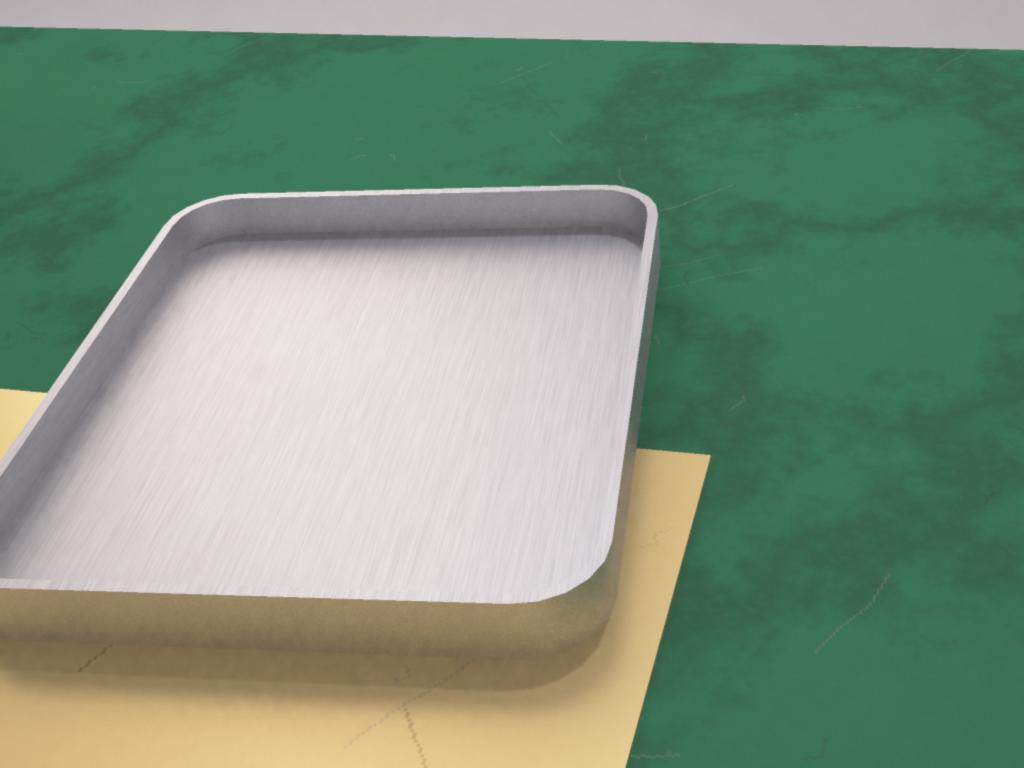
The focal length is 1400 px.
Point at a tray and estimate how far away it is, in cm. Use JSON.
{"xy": [346, 429], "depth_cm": 30.0}
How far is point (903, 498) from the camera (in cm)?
26.9
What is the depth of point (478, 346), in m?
0.320
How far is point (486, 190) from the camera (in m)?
0.359
